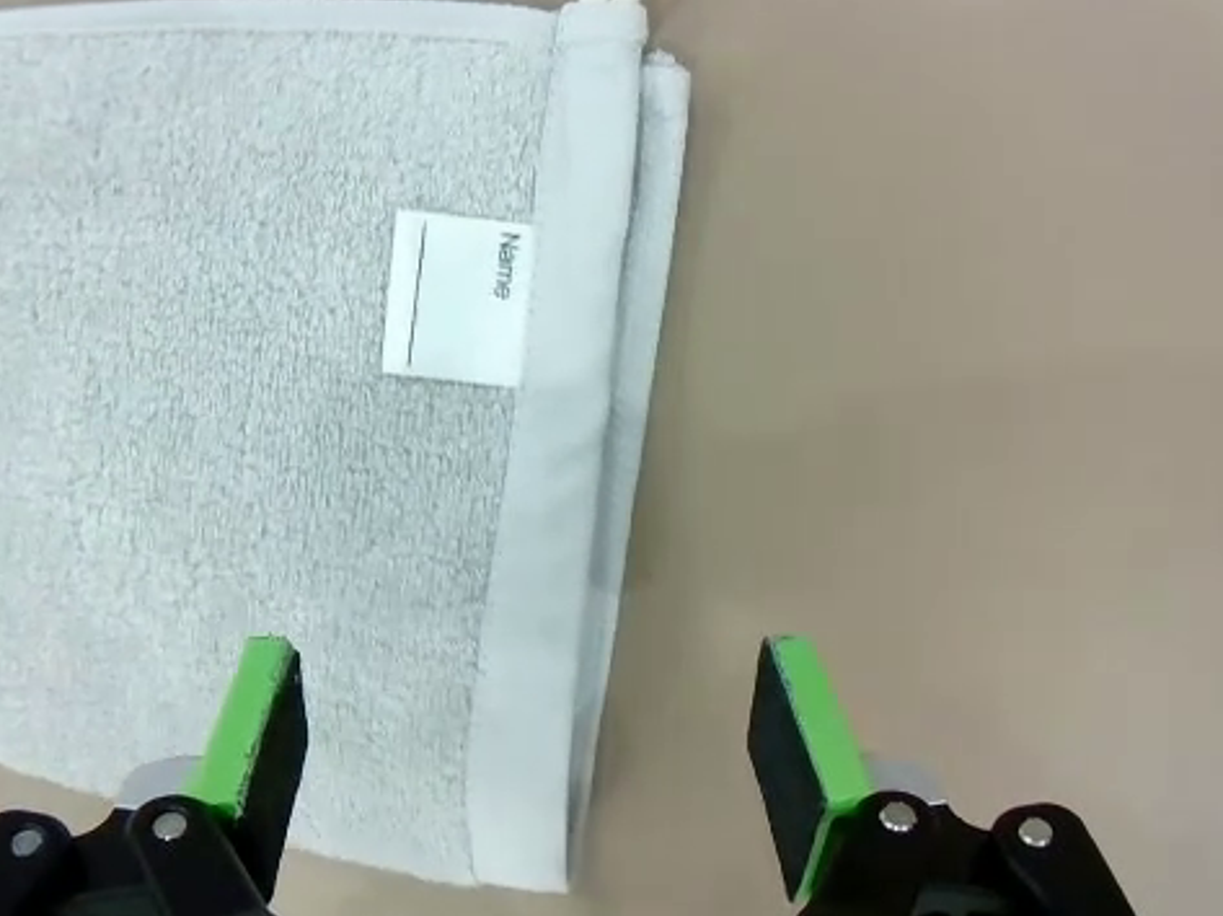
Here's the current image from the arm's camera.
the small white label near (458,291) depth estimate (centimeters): 17.9
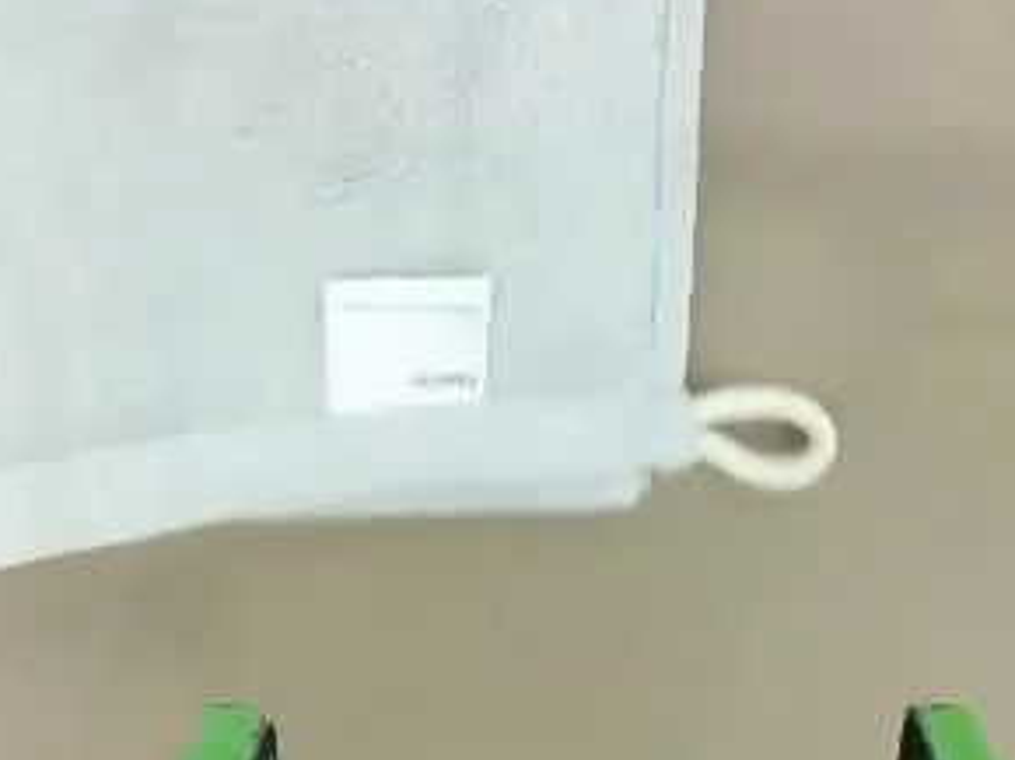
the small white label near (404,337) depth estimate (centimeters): 24.5
